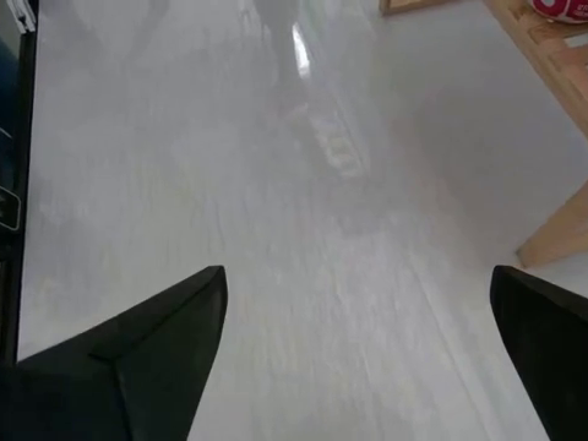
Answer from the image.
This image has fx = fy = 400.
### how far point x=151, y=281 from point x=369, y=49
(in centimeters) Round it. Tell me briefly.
The straight-line distance between point x=151, y=281 and point x=369, y=49 is 38 cm.

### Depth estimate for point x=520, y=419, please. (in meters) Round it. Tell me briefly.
Relative to the camera, point x=520, y=419 sits at a depth of 0.30 m.

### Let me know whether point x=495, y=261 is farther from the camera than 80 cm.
No.

